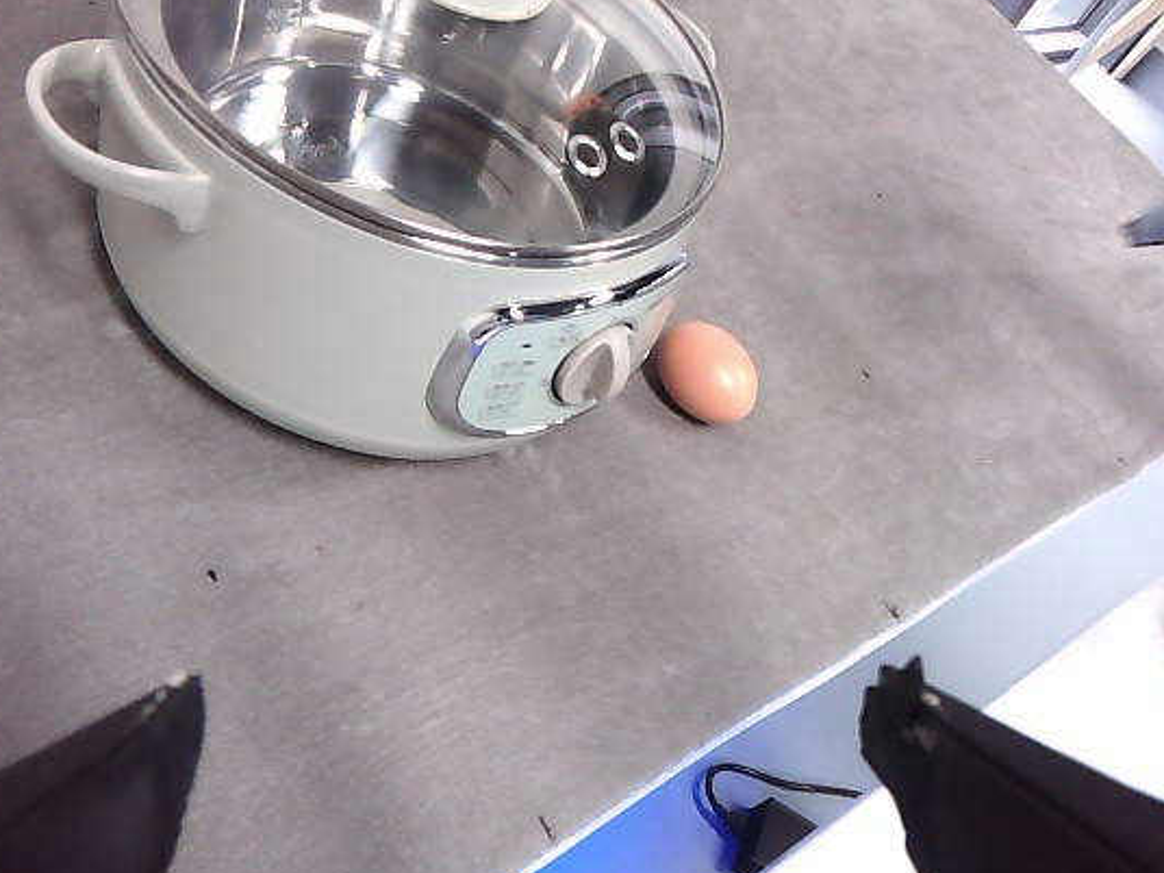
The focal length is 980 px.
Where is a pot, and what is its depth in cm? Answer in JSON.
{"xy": [409, 187], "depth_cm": 48.3}
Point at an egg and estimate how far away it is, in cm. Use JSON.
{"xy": [709, 374], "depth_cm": 50.0}
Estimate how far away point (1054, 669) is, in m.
0.509
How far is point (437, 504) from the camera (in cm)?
43.6
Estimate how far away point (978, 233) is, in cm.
71.7
